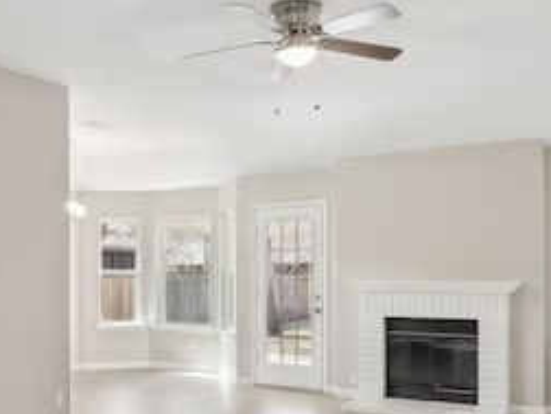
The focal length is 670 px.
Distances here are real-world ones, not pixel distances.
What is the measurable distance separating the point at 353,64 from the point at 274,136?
2.29 meters

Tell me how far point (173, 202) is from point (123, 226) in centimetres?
81

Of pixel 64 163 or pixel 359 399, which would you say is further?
pixel 359 399

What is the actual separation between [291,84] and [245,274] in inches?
143

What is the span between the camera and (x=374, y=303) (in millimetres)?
7083

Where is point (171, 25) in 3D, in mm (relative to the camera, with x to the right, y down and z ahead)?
(-616, -1026, 4030)

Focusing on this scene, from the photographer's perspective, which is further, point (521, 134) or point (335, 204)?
point (335, 204)

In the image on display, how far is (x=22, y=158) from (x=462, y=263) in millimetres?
4360

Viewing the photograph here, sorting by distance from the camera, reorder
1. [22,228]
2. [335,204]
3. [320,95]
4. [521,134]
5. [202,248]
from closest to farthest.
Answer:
1. [22,228]
2. [320,95]
3. [521,134]
4. [335,204]
5. [202,248]

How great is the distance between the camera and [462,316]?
264 inches

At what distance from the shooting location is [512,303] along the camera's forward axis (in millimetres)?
6717

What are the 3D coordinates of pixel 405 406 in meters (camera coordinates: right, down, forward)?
(1.31, 2.03, 6.64)

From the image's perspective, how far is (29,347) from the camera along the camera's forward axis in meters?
4.70

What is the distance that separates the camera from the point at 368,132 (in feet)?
22.3

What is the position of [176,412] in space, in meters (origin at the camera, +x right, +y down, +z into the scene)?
(-0.99, 2.05, 6.34)

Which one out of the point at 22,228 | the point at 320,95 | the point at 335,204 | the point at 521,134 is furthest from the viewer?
the point at 335,204

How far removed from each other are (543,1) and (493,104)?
2.02m

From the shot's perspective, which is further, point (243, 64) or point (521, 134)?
point (521, 134)

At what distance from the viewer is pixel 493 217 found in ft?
22.4

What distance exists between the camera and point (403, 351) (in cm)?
691

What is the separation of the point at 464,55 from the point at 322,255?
3714 mm

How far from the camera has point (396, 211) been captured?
7252 mm

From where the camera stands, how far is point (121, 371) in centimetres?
906
